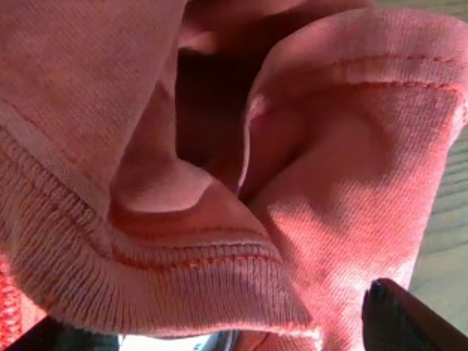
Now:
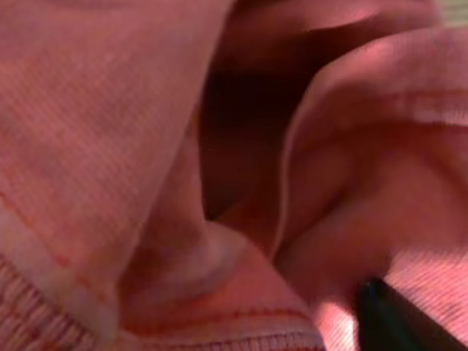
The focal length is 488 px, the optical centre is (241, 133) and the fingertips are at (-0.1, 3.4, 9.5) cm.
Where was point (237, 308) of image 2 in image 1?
[207, 224]
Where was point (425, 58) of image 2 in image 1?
[352, 33]
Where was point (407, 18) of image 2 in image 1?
[343, 5]
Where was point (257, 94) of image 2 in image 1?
[230, 74]
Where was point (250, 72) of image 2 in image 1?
[222, 53]
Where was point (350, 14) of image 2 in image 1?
[297, 3]
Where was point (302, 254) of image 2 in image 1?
[266, 197]
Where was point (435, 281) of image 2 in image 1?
[362, 207]
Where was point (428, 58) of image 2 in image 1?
[354, 33]
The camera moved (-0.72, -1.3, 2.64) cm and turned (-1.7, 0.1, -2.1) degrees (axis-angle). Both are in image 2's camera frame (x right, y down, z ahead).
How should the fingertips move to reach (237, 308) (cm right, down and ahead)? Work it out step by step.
Match in image 1: (207, 224)
Lens distortion: small
With the camera's turn undone = (207, 224) rotated by (1.7, -0.1, 2.1) degrees = (203, 208)
Parallax in y = 208 - 308 = -100 px
Pixels from centre = 208 - 133 = 75 px
Depth = (focal length * move down - pixels from centre * move ahead) / parallax = (488 * (-1.3) - 75 * 2.64) / (-100) = (-634.4 - 198) / (-100) = -832.4 / (-100) = 8.3 cm
Right of the camera = (x - centre x) * depth / focal length = (237 - 241) * 8.3 / 488 = -0.1 cm
Down from the camera = (y - centre y) * depth / focal length = (308 - 133) * 8.3 / 488 = 3.0 cm
Offset = (right, down, depth) - fingertips = (-0.1, 3.0, 8.3) - (-0.1, 3.4, 9.5) = (0.0, -0.4, -1.2) cm
Is that point where the fingertips would close? yes
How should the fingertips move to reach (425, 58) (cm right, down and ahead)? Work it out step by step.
Match in image 1: (352, 33)
Lens distortion: small
With the camera's turn undone = (352, 33) rotated by (1.7, -0.1, 2.1) degrees = (356, 22)
Parallax in x = 356 - 425 = -69 px
Pixels from centre = 356 - 241 = 115 px
Depth = (focal length * move right - pixels from centre * move ahead) / parallax = (488 * (-0.72) - 115 * 2.64) / (-69) = (-351.36 - 303.6) / (-69) = -654.96 / (-69) = 9.5 cm
Right of the camera = (x - centre x) * depth / focal length = (425 - 241) * 9.5 / 488 = 3.6 cm
Down from the camera = (y - centre y) * depth / focal length = (58 - 133) * 9.5 / 488 = -1.5 cm
Offset = (right, down, depth) - fingertips = (3.6, -1.5, 9.5) - (-0.1, 3.4, 9.5) = (3.7, -4.9, 0.0) cm
Is that point where the fingertips would close? no
